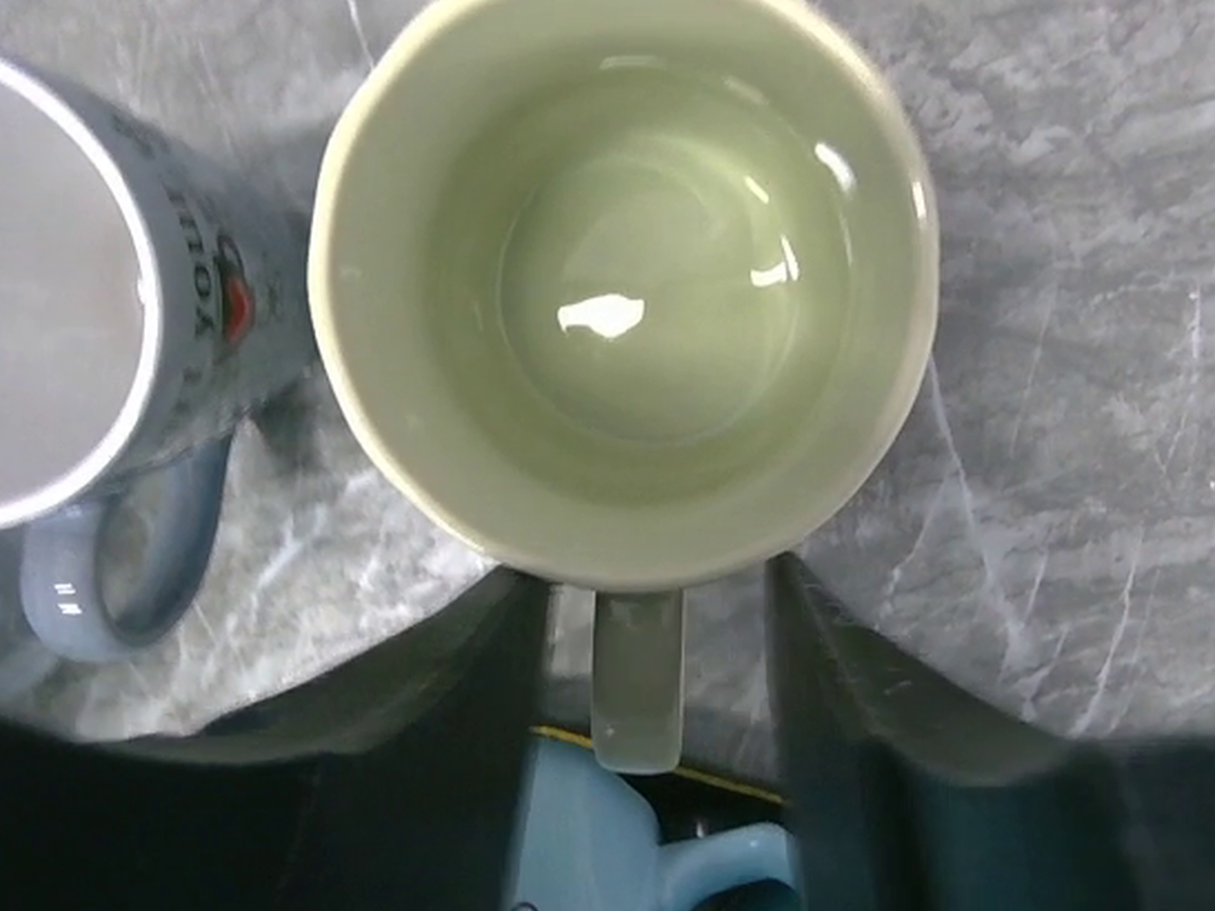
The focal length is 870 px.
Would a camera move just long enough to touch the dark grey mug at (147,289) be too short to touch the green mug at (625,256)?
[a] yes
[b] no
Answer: a
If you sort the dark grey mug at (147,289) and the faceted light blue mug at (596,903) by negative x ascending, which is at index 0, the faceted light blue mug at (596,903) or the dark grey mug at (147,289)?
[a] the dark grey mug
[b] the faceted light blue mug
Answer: b
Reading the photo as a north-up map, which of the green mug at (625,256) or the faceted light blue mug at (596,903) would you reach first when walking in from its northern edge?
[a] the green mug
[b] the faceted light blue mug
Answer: a
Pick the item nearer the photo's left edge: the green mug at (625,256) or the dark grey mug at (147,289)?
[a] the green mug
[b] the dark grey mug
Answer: b
